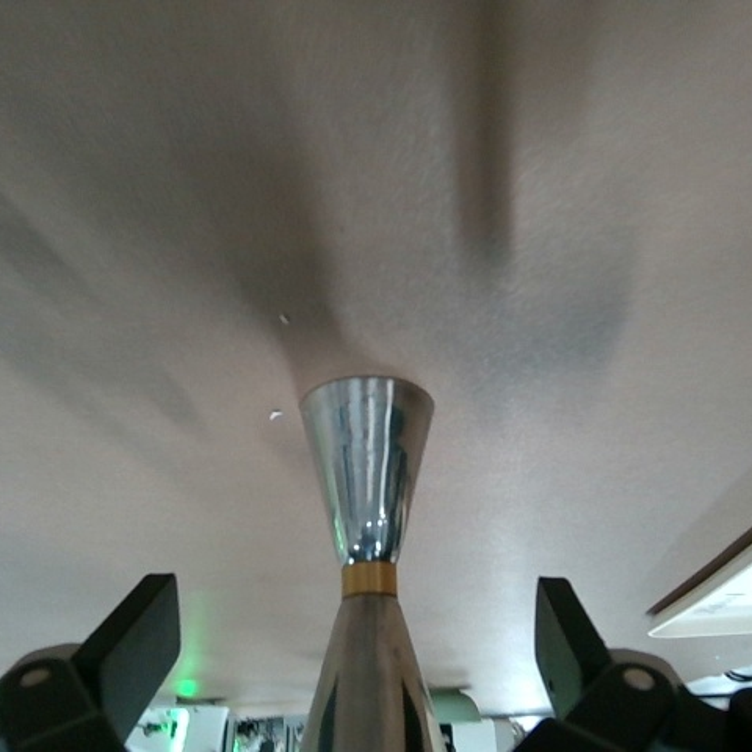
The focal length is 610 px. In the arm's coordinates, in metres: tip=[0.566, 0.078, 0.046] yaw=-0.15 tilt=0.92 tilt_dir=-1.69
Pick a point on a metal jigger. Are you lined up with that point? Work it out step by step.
Metal jigger: at (367, 422)
Going straight down, the gripper lands at: (353, 426)
Gap right in the image ≈ 0.006 m
Gap up in the image ≈ 0.023 m
Image right, in the arm's axes = (cos(yaw), sin(yaw)) = (cos(-0.15), sin(-0.15)) = (0.989, -0.149)
Image up, in the arm's axes = (-sin(yaw), cos(yaw)) = (0.149, 0.989)
Move = gap right · image right + gap up · image up = 0.006 · (0.989, -0.149) + 0.023 · (0.149, 0.989) = (0.009, 0.022) m
New position = tip + move = (0.566, 0.078) + (0.009, 0.022) = (0.575, 0.100) m
Length of the move = √(0.009² + 0.022²) = 0.024 m
Lined up (within 0.02 m)? 0.024 ≥ 0.02, so no
